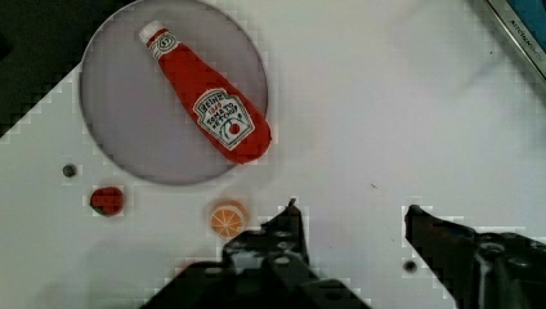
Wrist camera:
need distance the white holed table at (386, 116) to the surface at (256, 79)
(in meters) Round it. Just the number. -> 0.18
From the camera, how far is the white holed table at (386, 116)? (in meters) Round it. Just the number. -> 0.54
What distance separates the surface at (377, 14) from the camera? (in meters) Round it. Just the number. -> 0.53
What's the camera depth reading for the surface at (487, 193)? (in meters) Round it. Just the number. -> 0.54
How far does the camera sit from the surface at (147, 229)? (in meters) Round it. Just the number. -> 0.54
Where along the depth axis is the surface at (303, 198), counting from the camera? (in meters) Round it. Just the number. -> 0.54
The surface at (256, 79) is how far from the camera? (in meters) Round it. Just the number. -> 0.53
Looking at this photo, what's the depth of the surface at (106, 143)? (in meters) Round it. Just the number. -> 0.52
